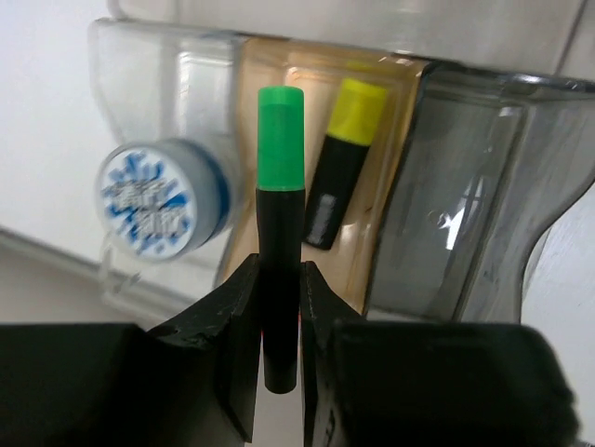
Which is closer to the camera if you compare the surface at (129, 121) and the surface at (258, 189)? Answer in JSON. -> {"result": "surface at (258, 189)"}
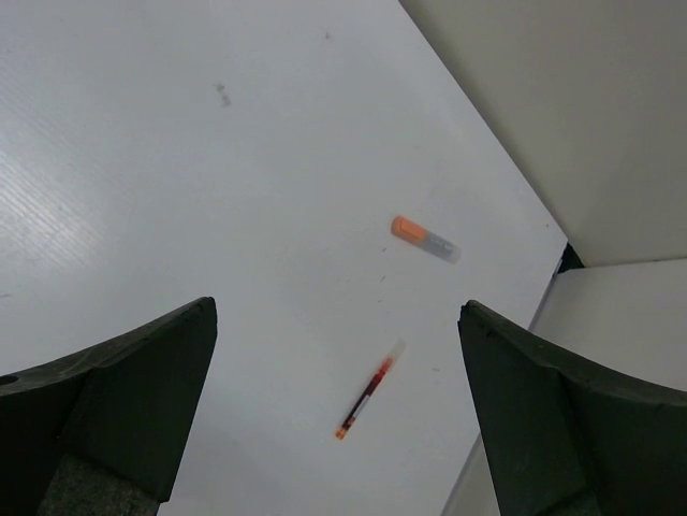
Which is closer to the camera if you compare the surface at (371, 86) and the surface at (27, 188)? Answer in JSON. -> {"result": "surface at (27, 188)"}
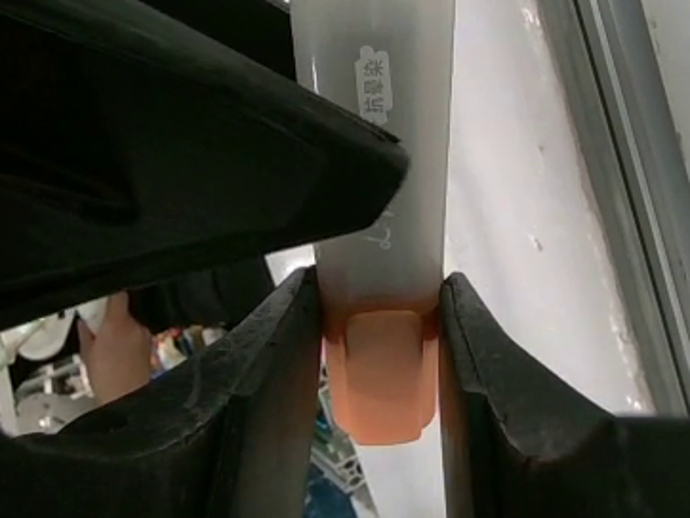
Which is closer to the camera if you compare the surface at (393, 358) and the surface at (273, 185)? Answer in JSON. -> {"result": "surface at (273, 185)"}
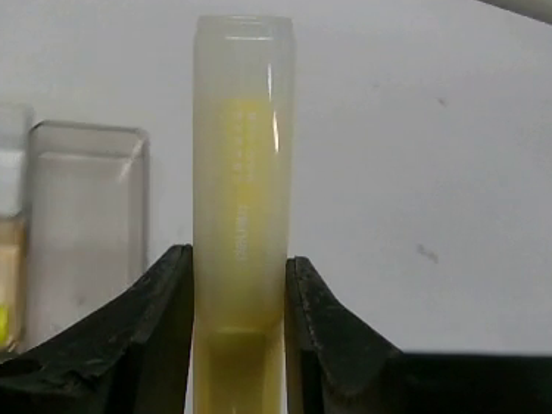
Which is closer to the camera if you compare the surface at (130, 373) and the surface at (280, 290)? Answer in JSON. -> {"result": "surface at (130, 373)"}
